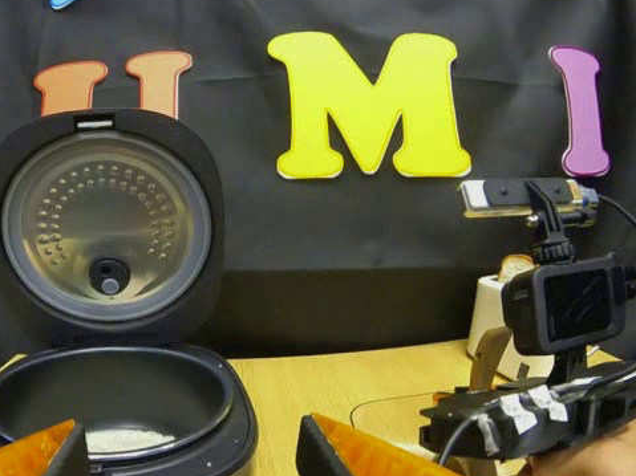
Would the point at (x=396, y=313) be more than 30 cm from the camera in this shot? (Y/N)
Y

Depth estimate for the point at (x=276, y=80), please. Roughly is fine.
Around 65 cm

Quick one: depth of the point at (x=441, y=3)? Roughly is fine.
Around 65 cm

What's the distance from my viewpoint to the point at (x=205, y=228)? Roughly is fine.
Around 37 cm

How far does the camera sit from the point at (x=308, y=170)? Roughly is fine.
Around 67 cm

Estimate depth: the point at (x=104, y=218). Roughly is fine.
Around 34 cm

